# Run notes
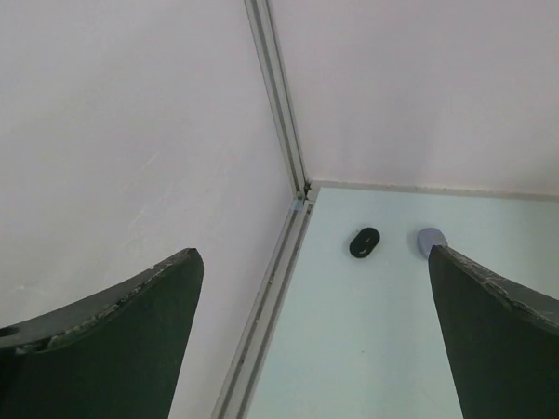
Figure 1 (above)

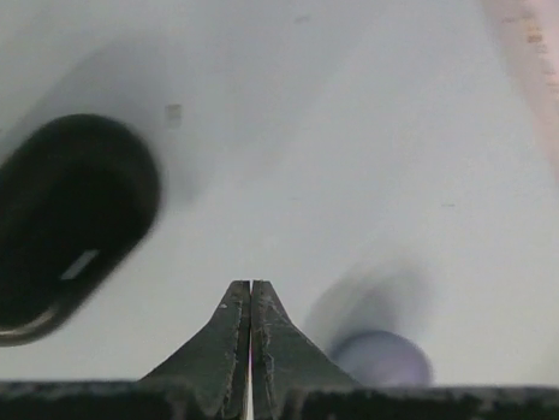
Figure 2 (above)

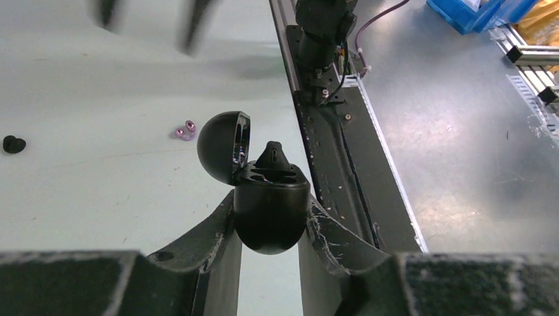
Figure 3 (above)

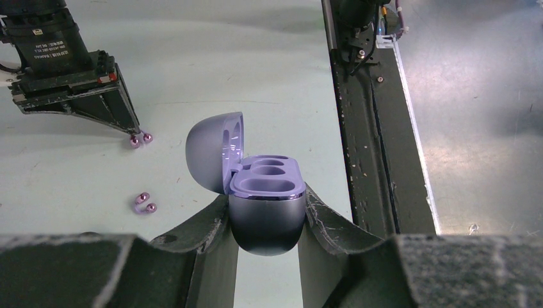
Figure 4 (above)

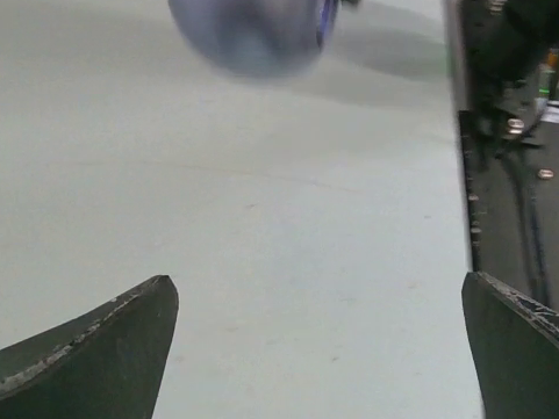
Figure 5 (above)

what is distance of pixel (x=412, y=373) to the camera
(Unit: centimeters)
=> ~35.1cm
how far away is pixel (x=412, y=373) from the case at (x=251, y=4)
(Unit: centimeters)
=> ~32.0cm
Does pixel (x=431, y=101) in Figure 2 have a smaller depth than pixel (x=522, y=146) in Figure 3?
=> yes
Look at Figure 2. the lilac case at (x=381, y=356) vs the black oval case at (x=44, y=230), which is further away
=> the lilac case
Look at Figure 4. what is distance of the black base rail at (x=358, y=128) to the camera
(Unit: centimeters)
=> ~43.9cm
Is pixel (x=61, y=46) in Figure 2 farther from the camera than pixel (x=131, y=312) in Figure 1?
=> yes
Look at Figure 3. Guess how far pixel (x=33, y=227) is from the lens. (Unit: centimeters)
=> ~35.6cm
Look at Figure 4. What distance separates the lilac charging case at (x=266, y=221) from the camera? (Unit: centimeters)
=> ~8.9cm
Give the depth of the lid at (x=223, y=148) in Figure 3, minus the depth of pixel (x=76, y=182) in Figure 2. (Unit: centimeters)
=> -3.1cm
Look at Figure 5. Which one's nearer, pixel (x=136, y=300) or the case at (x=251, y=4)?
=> the case at (x=251, y=4)
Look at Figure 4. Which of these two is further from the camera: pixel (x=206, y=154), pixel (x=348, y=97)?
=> pixel (x=348, y=97)
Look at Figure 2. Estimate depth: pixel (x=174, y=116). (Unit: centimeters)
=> ~15.1cm
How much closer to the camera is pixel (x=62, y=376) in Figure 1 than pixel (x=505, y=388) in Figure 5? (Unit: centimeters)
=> 3.3cm
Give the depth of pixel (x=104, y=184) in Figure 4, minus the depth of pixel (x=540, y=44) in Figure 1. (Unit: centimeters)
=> -17.8cm
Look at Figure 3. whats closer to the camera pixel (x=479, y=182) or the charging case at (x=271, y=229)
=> the charging case at (x=271, y=229)
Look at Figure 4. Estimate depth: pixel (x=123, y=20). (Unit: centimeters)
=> ~44.7cm
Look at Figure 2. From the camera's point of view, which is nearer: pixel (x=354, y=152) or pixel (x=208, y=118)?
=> pixel (x=208, y=118)
